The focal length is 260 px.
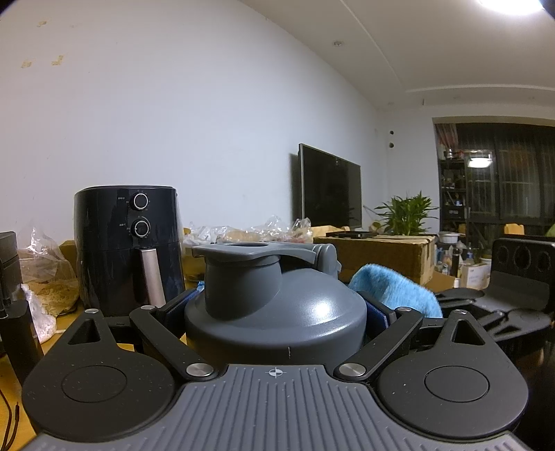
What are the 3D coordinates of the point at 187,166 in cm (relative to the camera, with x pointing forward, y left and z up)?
(107.2, 38.9, 30.0)

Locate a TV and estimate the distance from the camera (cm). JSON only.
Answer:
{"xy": [330, 187], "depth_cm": 185.1}

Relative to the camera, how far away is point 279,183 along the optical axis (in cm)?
155.9

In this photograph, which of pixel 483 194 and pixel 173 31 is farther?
pixel 483 194

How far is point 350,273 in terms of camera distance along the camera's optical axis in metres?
0.49

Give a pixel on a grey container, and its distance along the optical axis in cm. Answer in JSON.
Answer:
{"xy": [278, 312], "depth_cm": 9.1}

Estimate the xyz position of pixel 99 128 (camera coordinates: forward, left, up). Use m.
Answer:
(0.743, 0.662, 0.395)

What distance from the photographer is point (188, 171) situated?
108.1cm

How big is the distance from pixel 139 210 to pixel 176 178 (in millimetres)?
598

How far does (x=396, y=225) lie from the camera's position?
189.1 cm

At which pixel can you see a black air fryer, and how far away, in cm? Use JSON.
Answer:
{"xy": [128, 250], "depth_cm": 47.0}

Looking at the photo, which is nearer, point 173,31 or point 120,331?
point 120,331

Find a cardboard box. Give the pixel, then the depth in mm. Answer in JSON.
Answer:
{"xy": [382, 257], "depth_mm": 447}

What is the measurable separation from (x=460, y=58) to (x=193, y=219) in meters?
2.88

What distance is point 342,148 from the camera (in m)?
2.21

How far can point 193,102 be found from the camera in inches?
41.80

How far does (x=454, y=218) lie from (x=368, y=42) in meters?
2.54

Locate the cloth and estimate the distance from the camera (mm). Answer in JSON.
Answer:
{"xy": [392, 288], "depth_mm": 156}

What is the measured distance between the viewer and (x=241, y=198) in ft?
4.36

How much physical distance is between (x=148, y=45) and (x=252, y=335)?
1.29 metres

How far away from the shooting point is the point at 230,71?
3.988ft

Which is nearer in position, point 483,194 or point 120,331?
point 120,331
